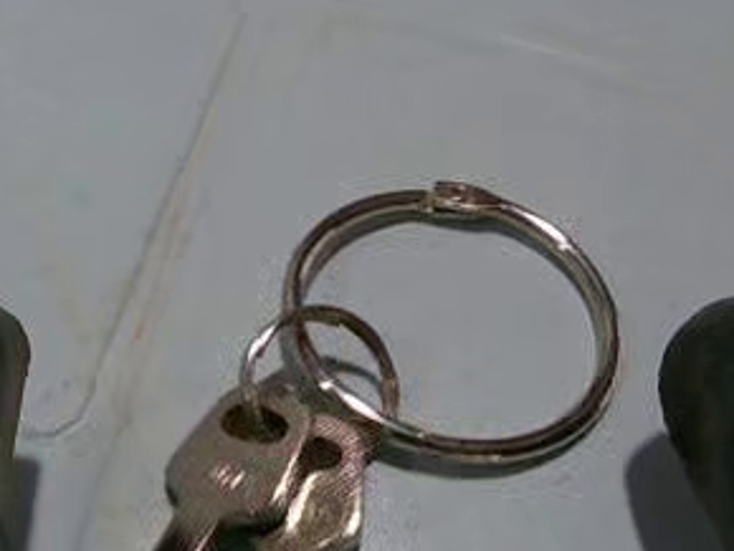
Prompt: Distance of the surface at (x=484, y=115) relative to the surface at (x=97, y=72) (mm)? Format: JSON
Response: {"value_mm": 56}

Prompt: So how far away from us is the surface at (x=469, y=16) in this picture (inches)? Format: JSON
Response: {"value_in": 6.4}

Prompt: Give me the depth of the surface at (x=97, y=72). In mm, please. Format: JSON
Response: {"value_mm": 147}

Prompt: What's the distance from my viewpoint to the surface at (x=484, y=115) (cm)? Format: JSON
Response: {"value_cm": 14.7}

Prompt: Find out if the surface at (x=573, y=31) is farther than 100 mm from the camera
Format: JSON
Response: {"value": true}

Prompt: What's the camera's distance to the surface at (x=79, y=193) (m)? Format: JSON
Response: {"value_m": 0.132}

